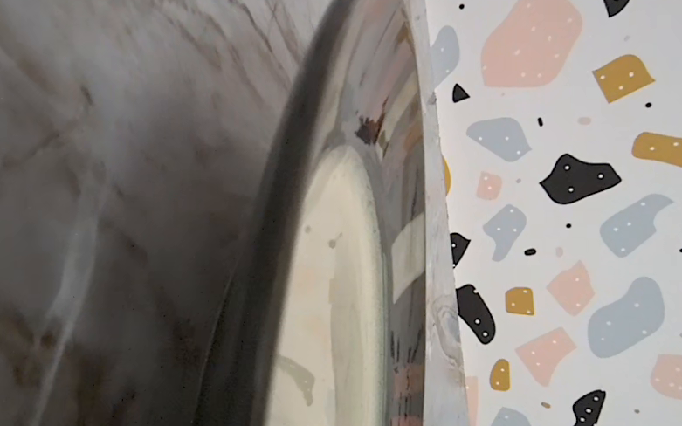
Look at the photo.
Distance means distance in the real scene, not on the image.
The distance separating point (251,70) and point (492,422) is roughly 42.2 cm.
Point (178,19) appears at a camera distance of 14.3 cm.
The z-distance from the camera to point (559,266) is 47.3 cm.
Seen from the camera, of point (205,144) and point (524,104) the further one is point (524,104).
The range from the camera to point (65,104) is 10.4 cm.
